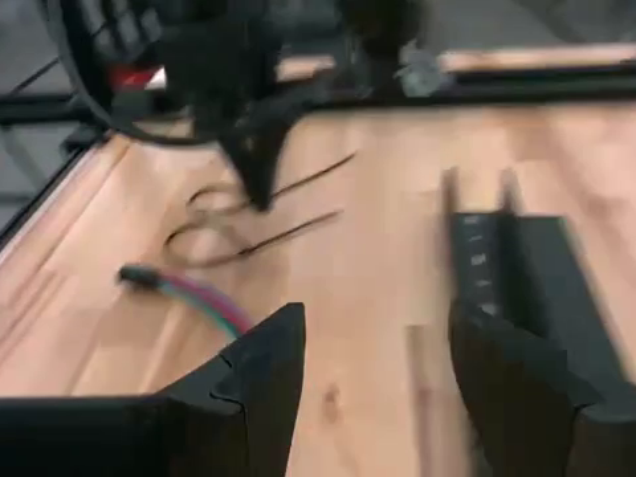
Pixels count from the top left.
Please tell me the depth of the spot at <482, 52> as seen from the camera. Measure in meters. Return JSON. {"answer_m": 0.616}
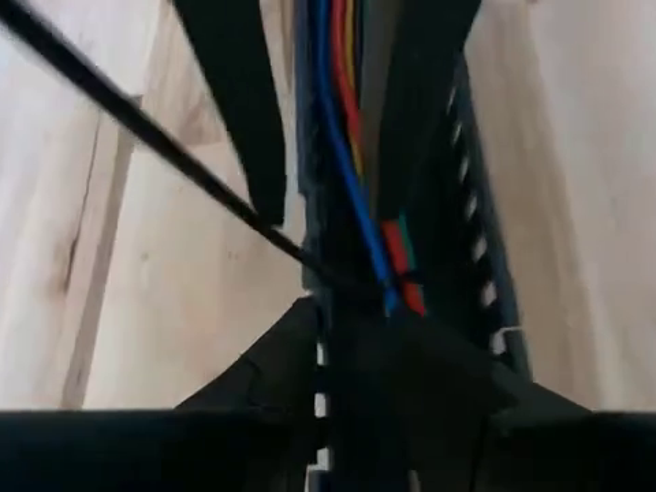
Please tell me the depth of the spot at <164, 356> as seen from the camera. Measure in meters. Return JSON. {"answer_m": 0.157}
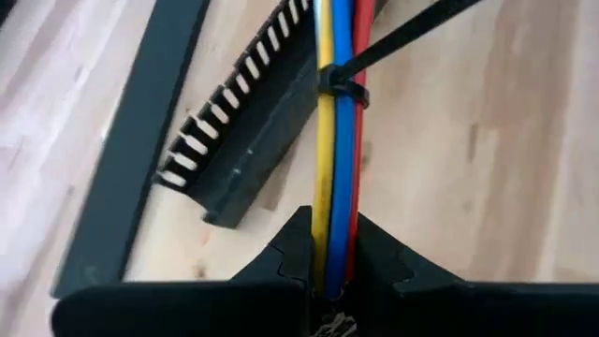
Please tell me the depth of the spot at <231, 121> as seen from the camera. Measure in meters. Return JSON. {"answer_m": 0.230}
